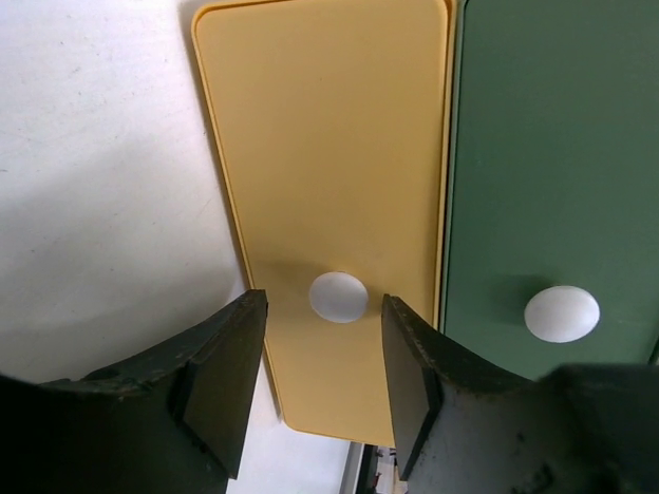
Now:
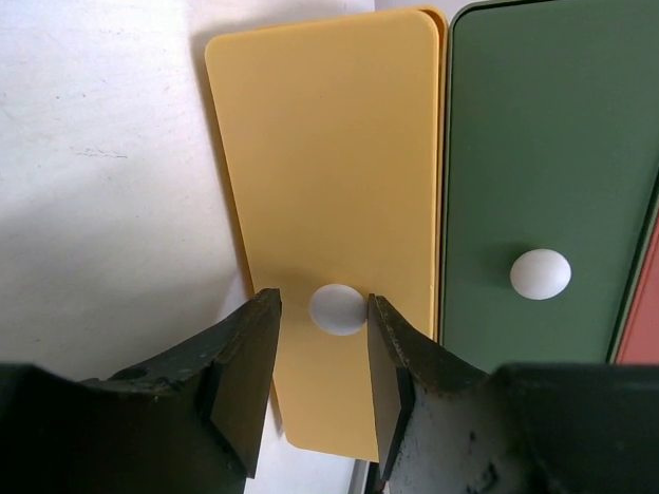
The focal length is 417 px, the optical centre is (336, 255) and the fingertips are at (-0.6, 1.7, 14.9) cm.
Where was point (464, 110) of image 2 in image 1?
[477, 111]
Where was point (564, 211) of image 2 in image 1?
[596, 241]
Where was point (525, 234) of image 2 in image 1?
[545, 267]
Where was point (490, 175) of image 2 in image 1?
[507, 195]
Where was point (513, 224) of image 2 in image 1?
[532, 255]
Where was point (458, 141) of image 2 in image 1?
[468, 152]
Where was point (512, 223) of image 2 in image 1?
[531, 253]
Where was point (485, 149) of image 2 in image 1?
[501, 162]
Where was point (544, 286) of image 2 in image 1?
[566, 329]
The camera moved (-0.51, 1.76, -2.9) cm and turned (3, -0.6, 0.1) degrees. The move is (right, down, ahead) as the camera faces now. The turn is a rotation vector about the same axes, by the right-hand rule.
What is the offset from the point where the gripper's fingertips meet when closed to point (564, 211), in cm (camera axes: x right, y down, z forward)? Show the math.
Same point in image 1: (596, 241)
Lens distortion: small
Without the rotation = (596, 241) rotated by (-3, 0.6, -0.1) degrees = (602, 262)
Disparity in y = 262 - 211 = 51 px
Pixels from centre = 262 - 255 = 7 px
Depth = (focal length * move down - pixels from centre * move ahead) / disparity = (417 * 1.76 - 7 * (-2.9)) / 51 = (733.92 - (-20.3)) / 51 = 754.22 / 51 = 14.8 cm
Right of the camera = (x - centre x) * depth / focal length = (564 - 336) * 14.8 / 417 = 8.1 cm
Down from the camera = (y - centre y) * depth / focal length = (211 - 255) * 14.8 / 417 = -1.6 cm
From the fingertips = (right, down, depth) - fingertips = (8.1, -1.6, 14.8) - (-0.6, 1.7, 14.9) = (8.7, -3.3, -0.1) cm
Is that point where the fingertips would close? no
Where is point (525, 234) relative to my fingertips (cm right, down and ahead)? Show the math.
Same point in image 1: (545, 267)
Lens distortion: small
Without the rotation = (545, 267) rotated by (-3, 0.6, -0.1) degrees = (551, 289)
Disparity in y = 289 - 234 = 55 px
Pixels from centre = 289 - 255 = 34 px
Depth = (focal length * move down - pixels from centre * move ahead) / disparity = (417 * 1.76 - 34 * (-2.9)) / 55 = (733.92 - (-98.6)) / 55 = 832.52 / 55 = 15.1 cm
Right of the camera = (x - centre x) * depth / focal length = (525 - 336) * 15.1 / 417 = 6.8 cm
Down from the camera = (y - centre y) * depth / focal length = (234 - 255) * 15.1 / 417 = -0.8 cm
From the fingertips = (right, down, depth) - fingertips = (6.8, -0.8, 15.1) - (-0.6, 1.7, 14.9) = (7.4, -2.5, 0.2) cm
Is that point where the fingertips would close? no
